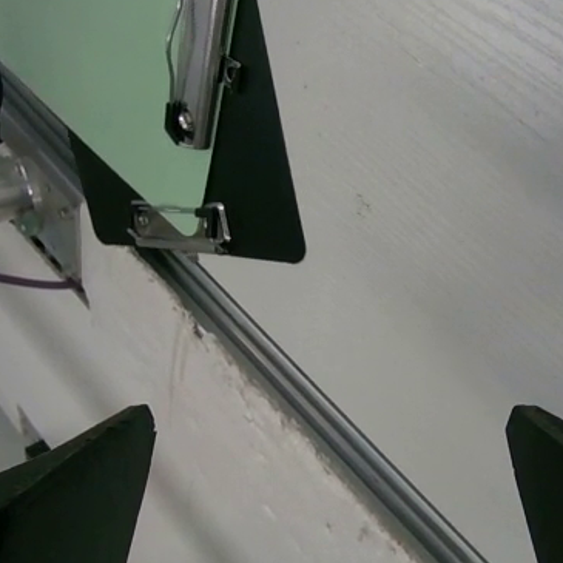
The vertical direction in the picture that takes the metal clip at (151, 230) to the clipboard at (87, 25) is up.
The correct sideways move for the gripper to line up with the metal clip is to the left.
In the image, the sideways direction toward the clipboard at (87, 25) for the gripper is left.
